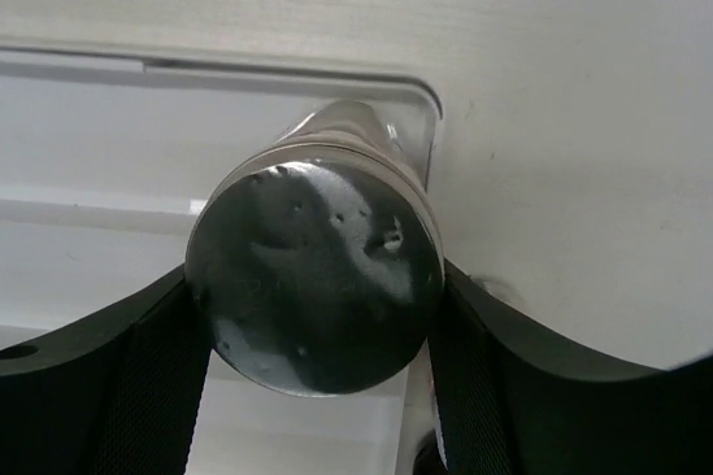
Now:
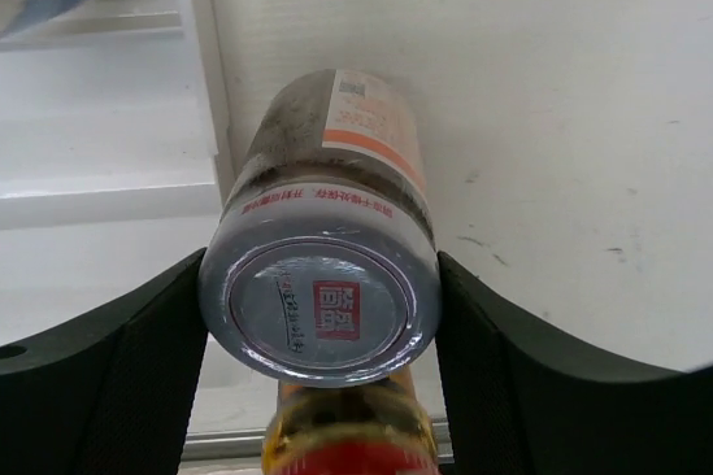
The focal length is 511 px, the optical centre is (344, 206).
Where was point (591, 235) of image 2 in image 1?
hidden
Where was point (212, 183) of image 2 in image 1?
hidden
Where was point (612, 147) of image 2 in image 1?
out of view
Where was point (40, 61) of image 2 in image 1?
hidden
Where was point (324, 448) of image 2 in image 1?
out of view
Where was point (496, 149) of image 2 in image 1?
hidden
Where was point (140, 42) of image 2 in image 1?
hidden
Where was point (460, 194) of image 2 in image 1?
hidden
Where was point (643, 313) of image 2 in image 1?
out of view
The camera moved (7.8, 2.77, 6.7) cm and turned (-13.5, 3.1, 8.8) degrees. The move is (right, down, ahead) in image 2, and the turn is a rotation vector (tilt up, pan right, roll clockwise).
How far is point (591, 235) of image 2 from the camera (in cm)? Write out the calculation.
Same point in image 1: hidden, so can't triangulate
Estimated depth ≈ 28.1 cm
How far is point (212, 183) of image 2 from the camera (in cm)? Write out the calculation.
Same point in image 1: hidden, so can't triangulate
Estimated depth ≈ 24.9 cm
